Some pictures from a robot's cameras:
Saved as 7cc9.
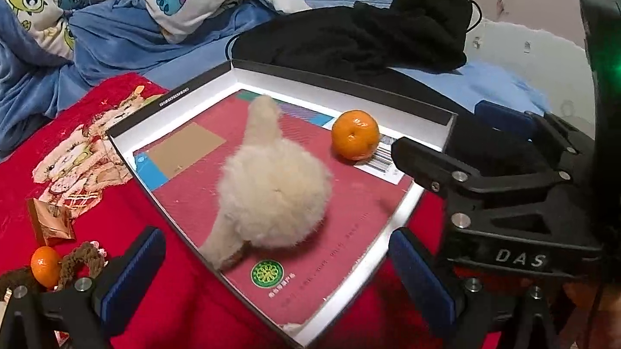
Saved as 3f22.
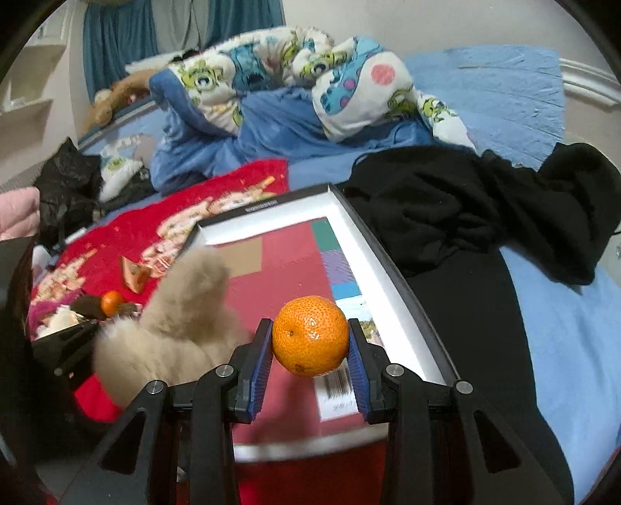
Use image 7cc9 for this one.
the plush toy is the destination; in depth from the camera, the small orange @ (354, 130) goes closer
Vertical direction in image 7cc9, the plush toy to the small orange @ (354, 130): up.
